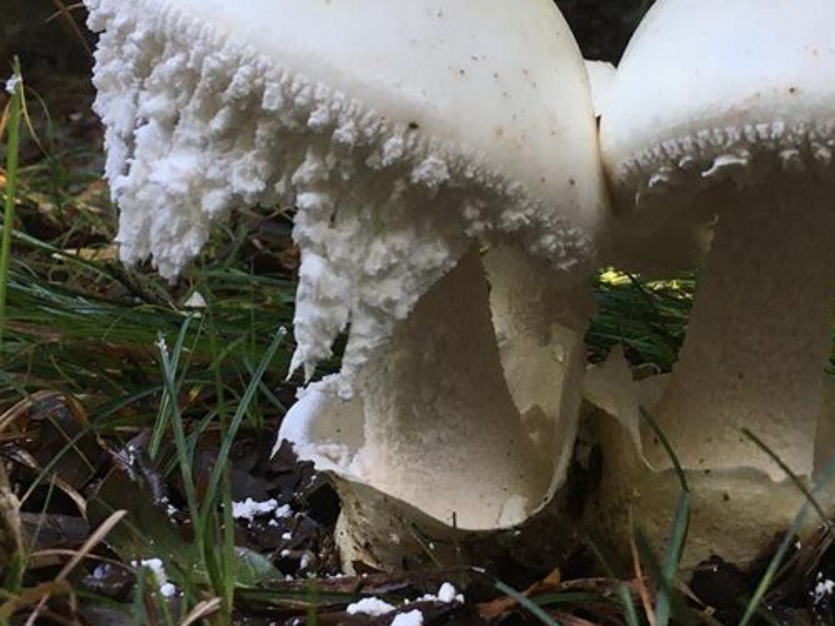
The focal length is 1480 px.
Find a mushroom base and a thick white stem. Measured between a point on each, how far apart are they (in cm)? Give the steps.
Mushroom base: at (454, 415), depth ≈ 35.4 cm
Thick white stem: at (760, 330), depth ≈ 35.3 cm
Difference across the image ≈ 7.6 cm
Depth difference = 35.4 − 35.3 = 0.1 cm
Total distance = √(difference across the image² + depth difference²) = √(7.6² + 0.1²) = 7.6 cm
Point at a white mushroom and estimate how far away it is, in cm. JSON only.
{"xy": [367, 182], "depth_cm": 29.9}
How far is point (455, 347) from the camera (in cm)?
34.8
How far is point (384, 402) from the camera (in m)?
0.351
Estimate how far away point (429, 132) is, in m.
0.288
